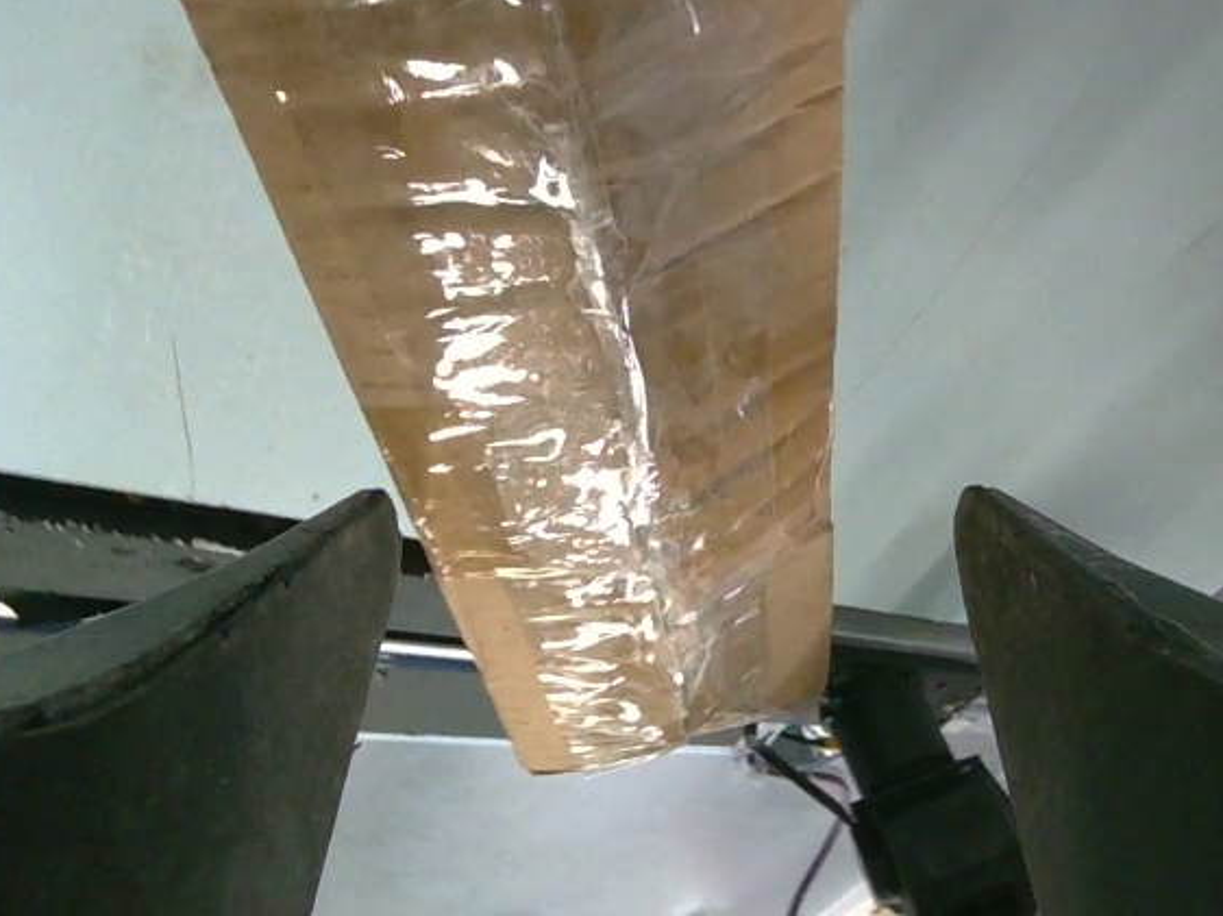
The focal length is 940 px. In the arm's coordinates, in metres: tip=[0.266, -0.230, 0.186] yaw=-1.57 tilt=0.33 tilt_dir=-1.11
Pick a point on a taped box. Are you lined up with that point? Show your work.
Taped box: at (521, 51)
Going straight down, the gripper lands at: (666, 481)
Offset right in the picture ≈ -0.015 m
Offset up in the picture ≈ 0.071 m
Picture right, in the arm's axes = (cos(yaw), sin(yaw)) = (cos(-1.57), sin(-1.57)) = (0.001, -1.000)
Picture up, in the arm's axes = (-sin(yaw), cos(yaw)) = (1.000, 0.001)
Move = offset right × picture right + offset up × picture up = -0.015 × (0.001, -1.000) + 0.071 × (1.000, 0.001) = (0.071, 0.015) m
Goal = tip + move = (0.266, -0.230) + (0.071, 0.015) = (0.337, -0.215) m
Length of the move = √(0.071² + 0.015²) = 0.073 m
Lined up (within 0.02 m)? 0.073 ≥ 0.02, so no
